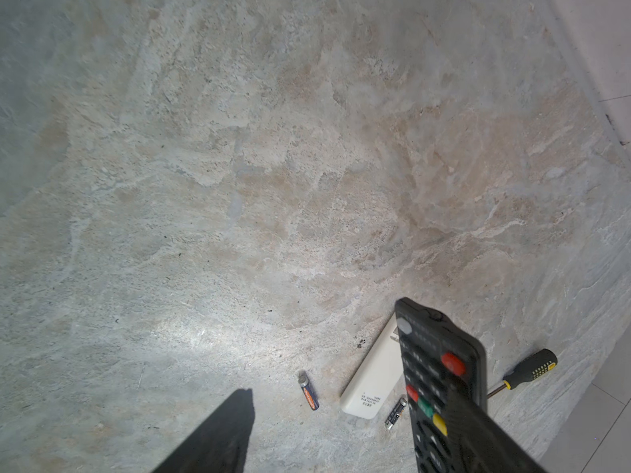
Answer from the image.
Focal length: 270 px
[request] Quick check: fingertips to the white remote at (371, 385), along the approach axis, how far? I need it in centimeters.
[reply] 15.1 cm.
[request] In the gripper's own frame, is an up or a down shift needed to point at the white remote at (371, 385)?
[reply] Go down.
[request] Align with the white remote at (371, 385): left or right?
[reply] Right, judging by the image.
